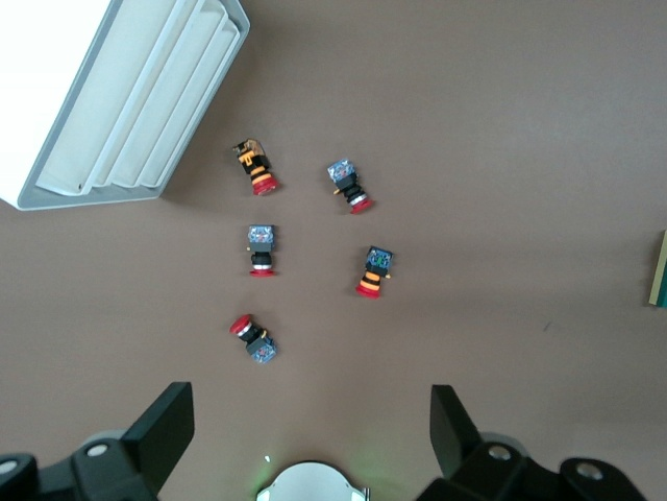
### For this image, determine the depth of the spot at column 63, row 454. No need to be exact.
69 cm

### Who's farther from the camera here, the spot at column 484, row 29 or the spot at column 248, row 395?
The spot at column 248, row 395

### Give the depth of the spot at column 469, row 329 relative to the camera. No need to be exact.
66 cm

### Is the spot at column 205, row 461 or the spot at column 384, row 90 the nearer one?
The spot at column 384, row 90

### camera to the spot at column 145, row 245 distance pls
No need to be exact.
63 cm

